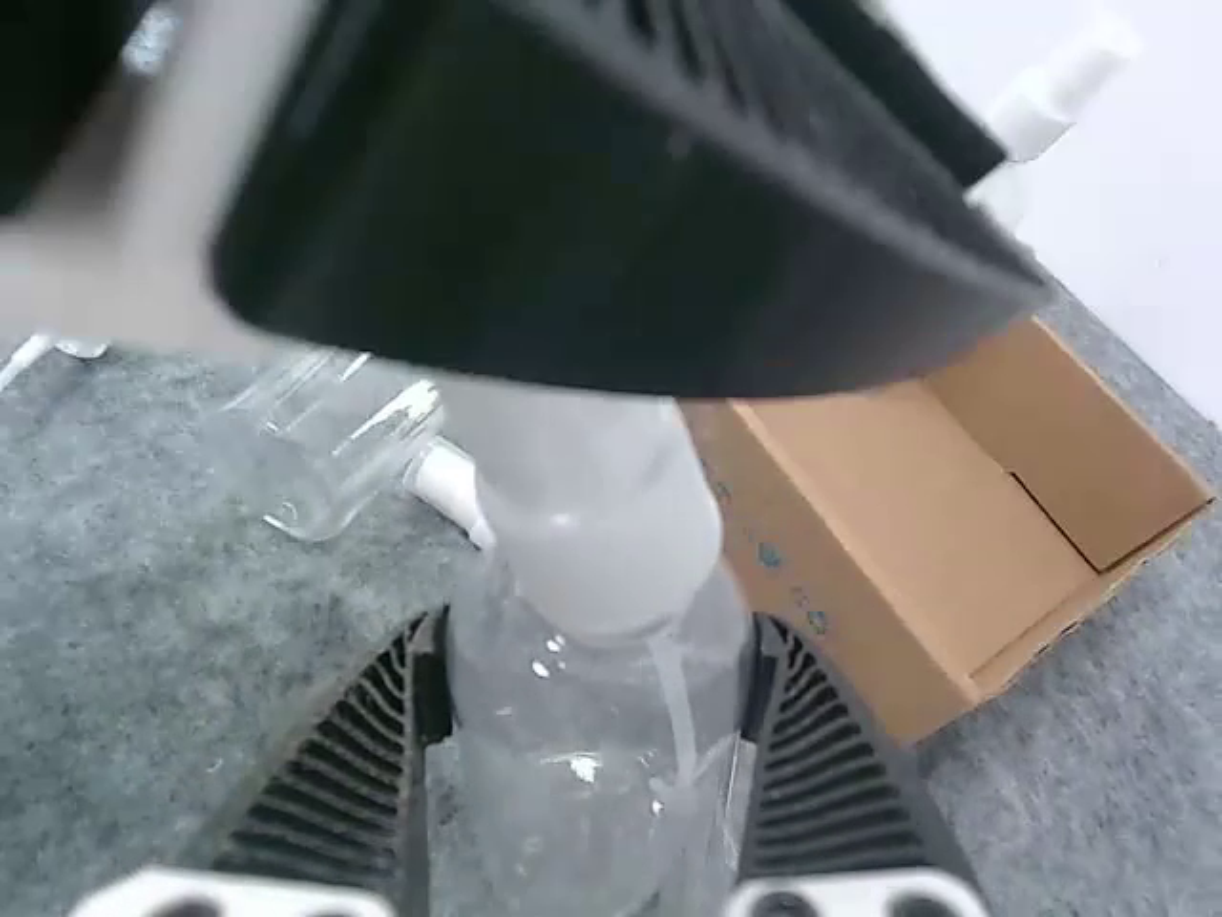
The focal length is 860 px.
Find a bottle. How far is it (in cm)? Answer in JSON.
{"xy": [596, 650], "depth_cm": 10.4}
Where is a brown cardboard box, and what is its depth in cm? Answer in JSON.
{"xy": [936, 524], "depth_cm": 32.0}
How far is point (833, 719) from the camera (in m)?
0.102
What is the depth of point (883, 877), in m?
0.078
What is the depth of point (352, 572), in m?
0.234
